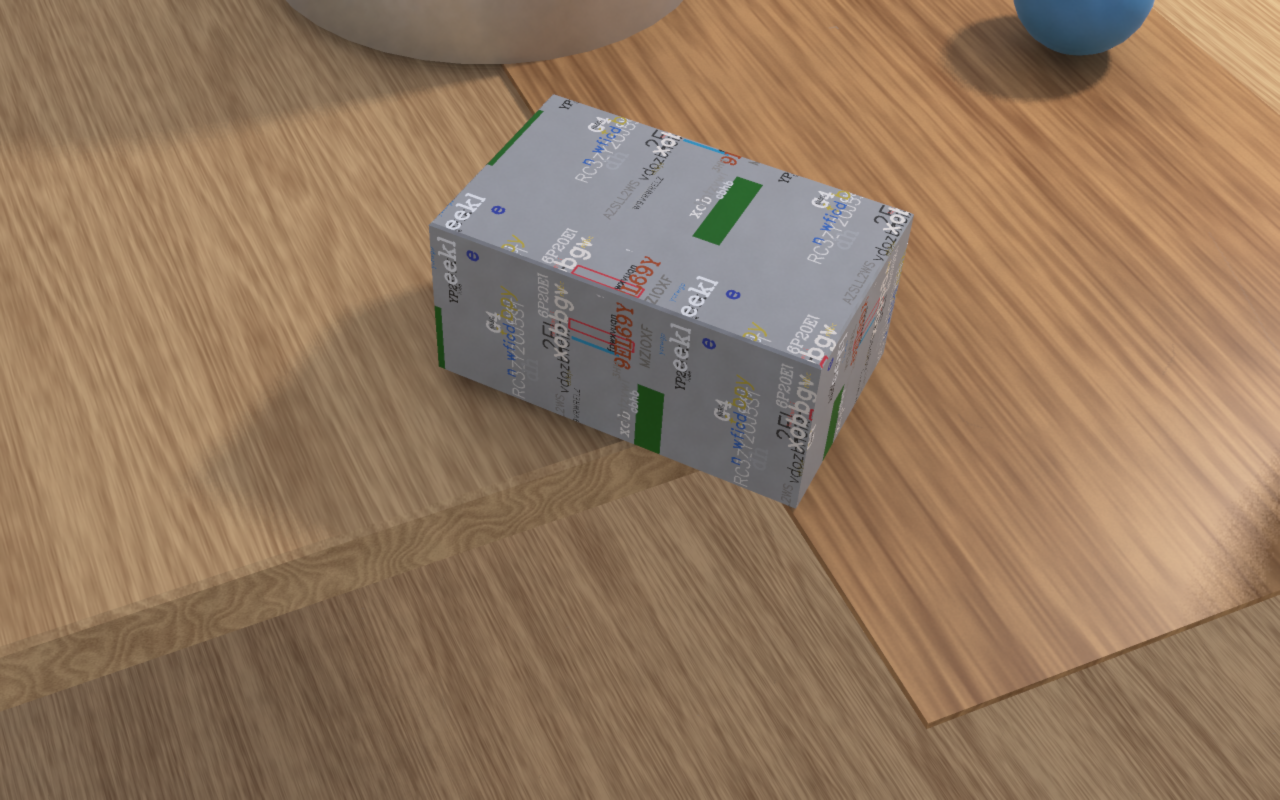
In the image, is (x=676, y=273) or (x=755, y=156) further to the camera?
(x=755, y=156)

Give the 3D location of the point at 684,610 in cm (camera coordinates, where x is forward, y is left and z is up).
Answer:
(149.4, -4.3, -20.5)

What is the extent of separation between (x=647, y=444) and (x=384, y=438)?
0.267 feet

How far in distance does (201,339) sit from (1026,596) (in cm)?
27.1

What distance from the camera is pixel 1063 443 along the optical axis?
1.579ft

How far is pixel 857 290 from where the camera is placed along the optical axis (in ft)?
1.433

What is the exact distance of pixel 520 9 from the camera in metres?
0.595

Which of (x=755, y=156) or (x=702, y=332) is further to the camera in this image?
(x=755, y=156)

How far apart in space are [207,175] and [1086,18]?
341 millimetres

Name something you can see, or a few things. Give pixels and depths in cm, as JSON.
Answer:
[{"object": "box", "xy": [668, 293], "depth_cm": 43.2}]

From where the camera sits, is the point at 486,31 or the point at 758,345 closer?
the point at 758,345

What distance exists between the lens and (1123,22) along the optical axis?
0.603 m

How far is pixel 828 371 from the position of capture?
1.396 ft

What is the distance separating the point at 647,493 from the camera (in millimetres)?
1595

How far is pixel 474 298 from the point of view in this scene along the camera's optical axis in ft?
1.514

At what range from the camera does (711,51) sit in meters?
0.625

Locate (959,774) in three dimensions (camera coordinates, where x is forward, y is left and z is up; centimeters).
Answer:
(138.1, -28.7, -33.7)

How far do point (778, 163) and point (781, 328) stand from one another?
0.544 feet
